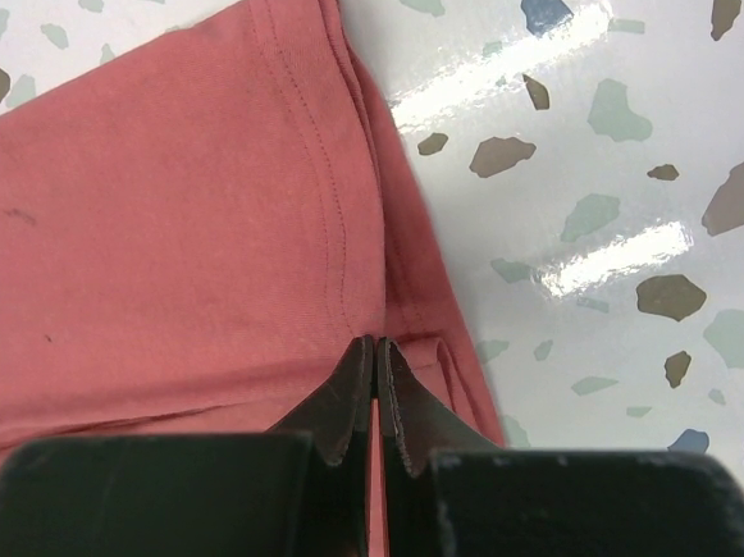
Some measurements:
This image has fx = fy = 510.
[request] Relative to my fingertips, how far to the side is the cloth @ (188, 222)? I need it in inches. Leave out the unit. Count left as positive.
[reply] 2.8
[request] What's the remaining forward stroke to the cloth @ (188, 222)? I need it in inches. Leave out the unit.
[reply] 2.3
